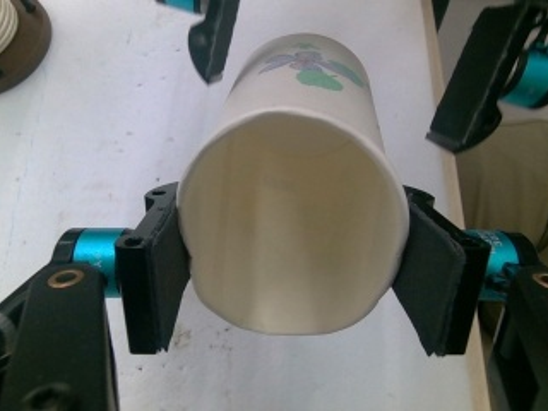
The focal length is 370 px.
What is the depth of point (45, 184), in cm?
27.0
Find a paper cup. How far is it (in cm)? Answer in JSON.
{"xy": [293, 206], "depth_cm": 11.6}
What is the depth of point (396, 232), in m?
0.087
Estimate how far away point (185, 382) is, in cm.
22.4
